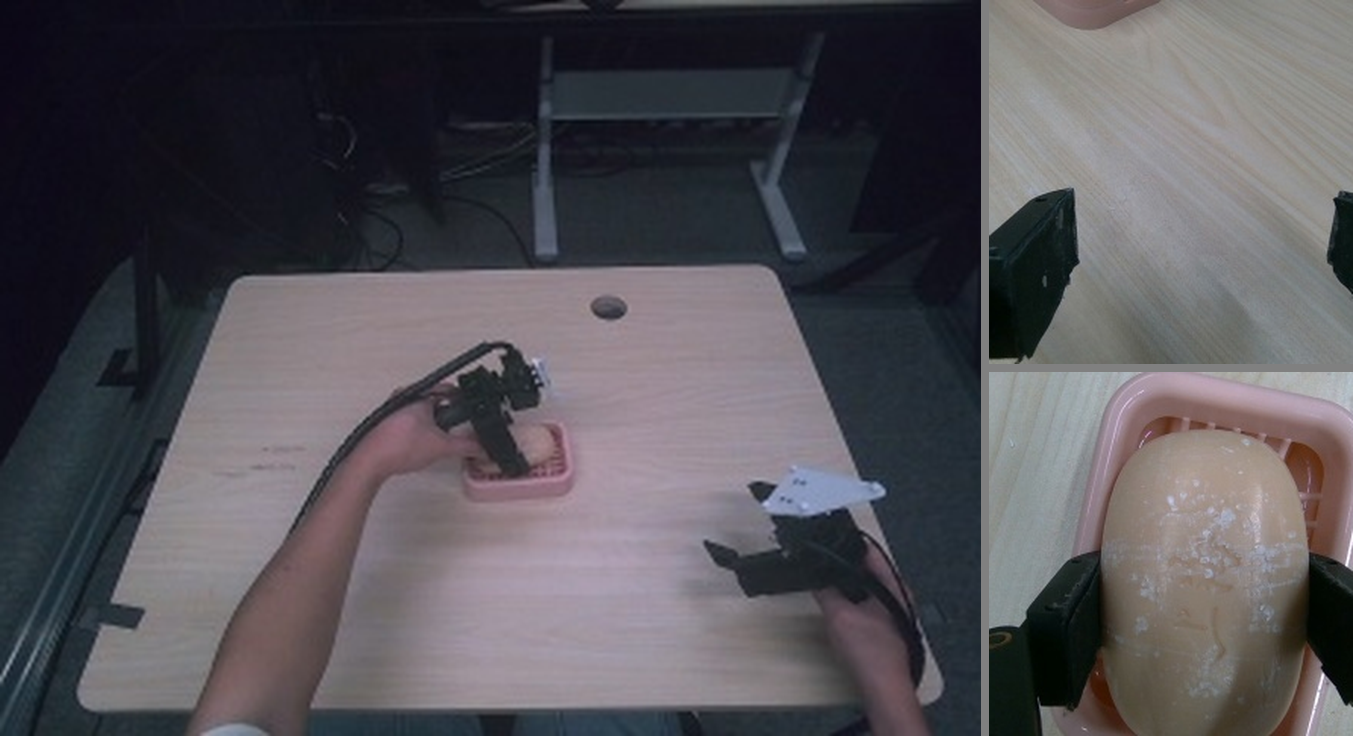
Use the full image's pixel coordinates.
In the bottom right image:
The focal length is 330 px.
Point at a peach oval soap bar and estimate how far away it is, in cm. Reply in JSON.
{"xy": [1206, 585], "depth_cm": 7.4}
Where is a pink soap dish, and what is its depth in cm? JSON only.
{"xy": [1352, 456], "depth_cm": 10.0}
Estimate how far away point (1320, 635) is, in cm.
8.3
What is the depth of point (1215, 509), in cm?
7.5
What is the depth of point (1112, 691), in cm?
8.3
